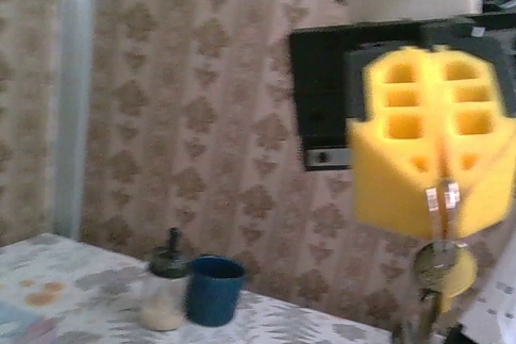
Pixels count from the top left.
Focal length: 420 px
Rotating the image by a full turn, which half holds the jar, right or left? Format: JSON -> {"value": "left"}
If the camera had to face away from the jar, which way would it rotate, right or left? Format: JSON -> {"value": "right"}
